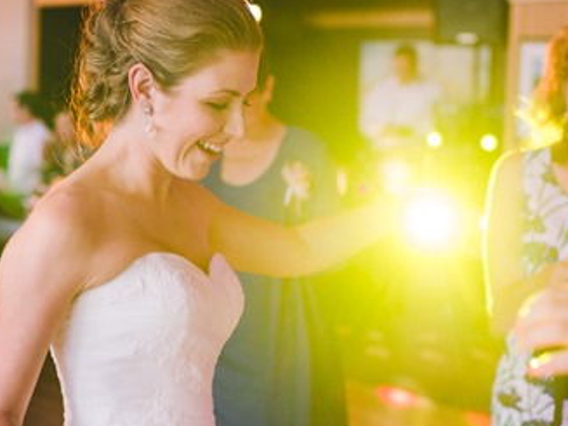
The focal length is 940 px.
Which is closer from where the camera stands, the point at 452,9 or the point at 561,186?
the point at 561,186

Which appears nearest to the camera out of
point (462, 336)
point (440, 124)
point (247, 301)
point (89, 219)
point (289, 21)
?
point (89, 219)

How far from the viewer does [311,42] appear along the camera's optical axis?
970cm

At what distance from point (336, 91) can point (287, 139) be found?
6.78 meters

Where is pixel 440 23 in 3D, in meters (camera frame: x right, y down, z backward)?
(1.07, -1.31, -6.56)

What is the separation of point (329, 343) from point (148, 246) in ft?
5.19

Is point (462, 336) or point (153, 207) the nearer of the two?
point (153, 207)

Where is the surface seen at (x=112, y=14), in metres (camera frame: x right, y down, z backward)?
(-0.30, -0.34, -1.61)

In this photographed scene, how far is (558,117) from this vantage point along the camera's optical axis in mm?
2391

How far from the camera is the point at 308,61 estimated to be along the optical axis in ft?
32.0

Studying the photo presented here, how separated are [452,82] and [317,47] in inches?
73.4

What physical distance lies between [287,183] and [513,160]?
0.73 metres

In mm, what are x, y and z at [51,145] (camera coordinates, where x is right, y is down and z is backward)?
(-1798, -523, -7174)

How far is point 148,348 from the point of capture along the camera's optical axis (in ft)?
4.84

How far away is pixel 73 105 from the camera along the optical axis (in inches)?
70.7

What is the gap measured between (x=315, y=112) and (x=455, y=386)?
5.00m

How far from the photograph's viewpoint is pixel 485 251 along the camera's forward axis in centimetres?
236

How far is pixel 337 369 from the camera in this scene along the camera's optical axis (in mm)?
3006

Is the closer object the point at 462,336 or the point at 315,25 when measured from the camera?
the point at 462,336

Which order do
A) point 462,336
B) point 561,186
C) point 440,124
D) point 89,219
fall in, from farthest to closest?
1. point 440,124
2. point 462,336
3. point 561,186
4. point 89,219

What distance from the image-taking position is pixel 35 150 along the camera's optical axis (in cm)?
732

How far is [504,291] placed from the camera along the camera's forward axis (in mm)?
2170

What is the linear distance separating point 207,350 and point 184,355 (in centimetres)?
5
